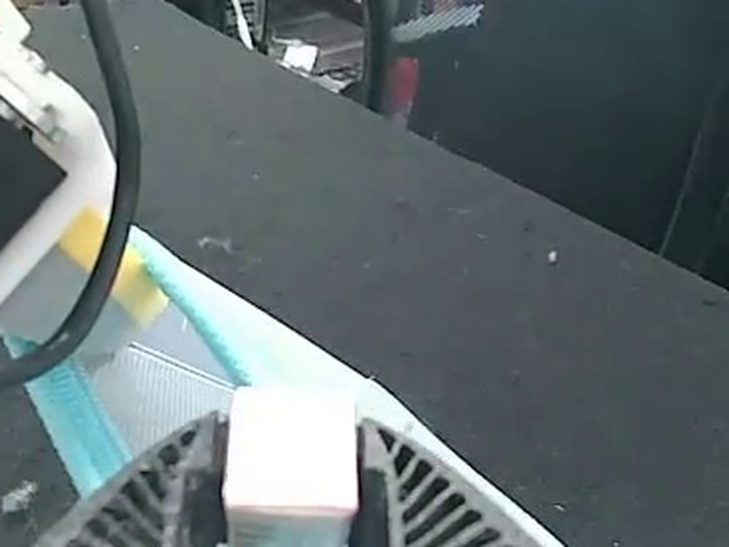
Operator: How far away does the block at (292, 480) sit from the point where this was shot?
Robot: 12.1 centimeters
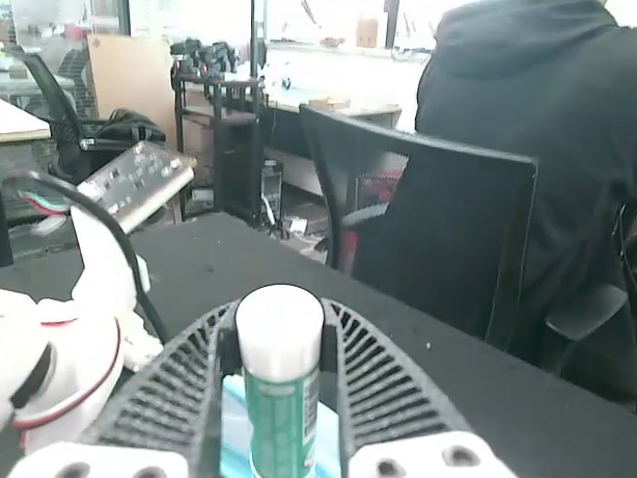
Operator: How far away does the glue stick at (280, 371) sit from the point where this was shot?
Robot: 11.9 centimeters
